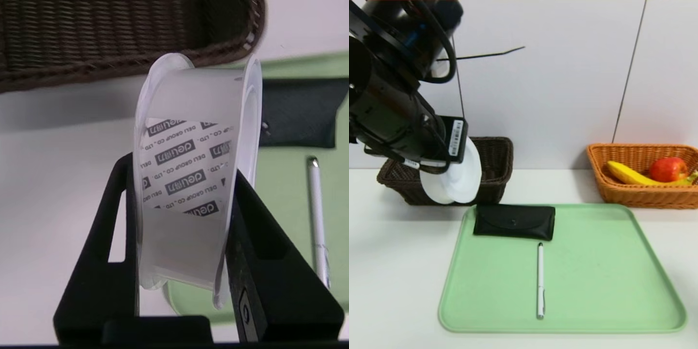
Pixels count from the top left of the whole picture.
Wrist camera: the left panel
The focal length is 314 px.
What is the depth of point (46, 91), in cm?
36.0
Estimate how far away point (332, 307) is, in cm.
8.6
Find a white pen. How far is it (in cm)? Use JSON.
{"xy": [317, 218], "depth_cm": 32.2}
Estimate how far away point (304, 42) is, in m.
0.34
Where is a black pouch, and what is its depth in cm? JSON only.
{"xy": [300, 111], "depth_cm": 29.8}
